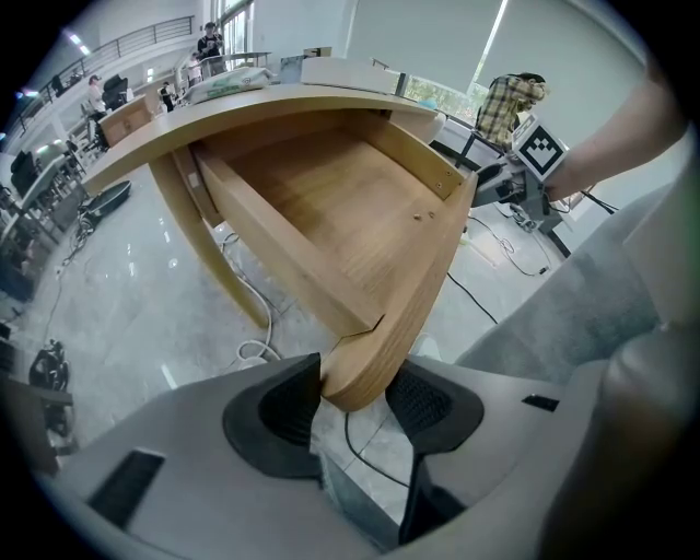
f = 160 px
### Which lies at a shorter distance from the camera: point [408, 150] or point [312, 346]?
Point [408, 150].

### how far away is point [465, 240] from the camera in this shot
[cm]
Approximately 72.6cm.

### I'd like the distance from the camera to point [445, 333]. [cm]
Approximately 50.9cm.

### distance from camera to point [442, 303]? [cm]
Approximately 56.1cm.

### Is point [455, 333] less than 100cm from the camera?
Yes.

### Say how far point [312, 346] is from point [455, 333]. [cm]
Approximately 48.4cm.

